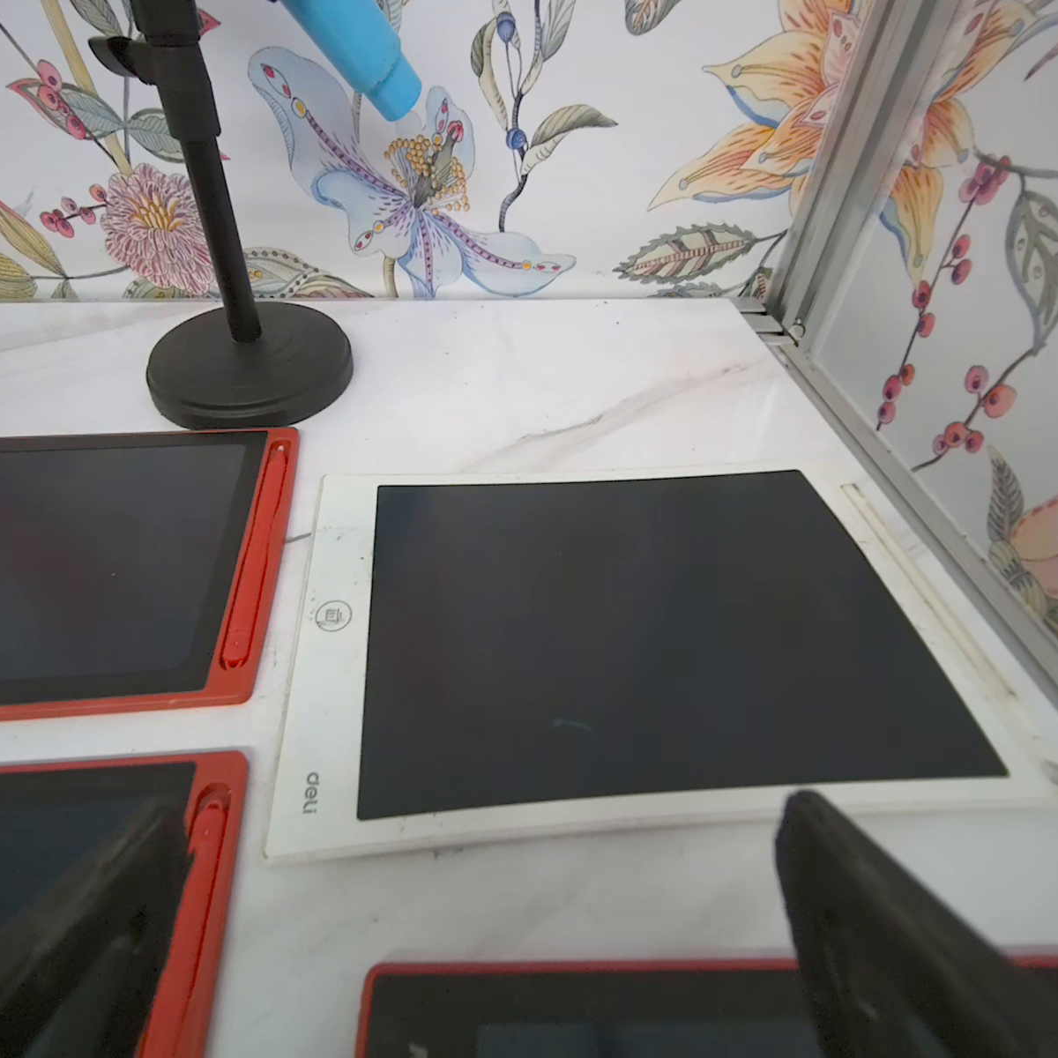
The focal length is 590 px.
Along whichever side is longest, how long is the white-framed tablet, in centimeters? Format: JSON Answer: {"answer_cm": 25.5}
What's the distance from my viewpoint to the white-framed tablet, in centimeters? Format: JSON Answer: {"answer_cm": 22.0}
